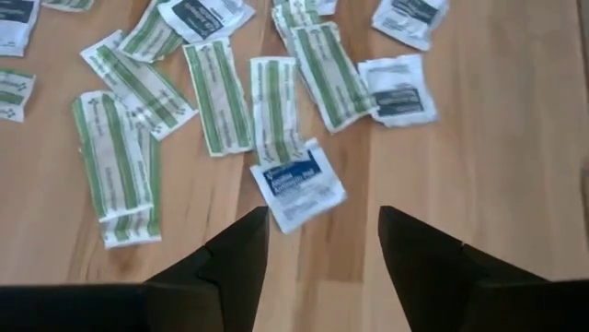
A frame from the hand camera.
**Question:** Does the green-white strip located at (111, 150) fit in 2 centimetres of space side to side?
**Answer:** No

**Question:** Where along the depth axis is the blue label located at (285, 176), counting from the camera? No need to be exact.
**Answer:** 20 centimetres

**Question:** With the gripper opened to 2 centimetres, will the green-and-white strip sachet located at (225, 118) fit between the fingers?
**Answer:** No

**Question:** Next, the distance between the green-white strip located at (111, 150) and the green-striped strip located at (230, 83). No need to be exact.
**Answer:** 9 centimetres

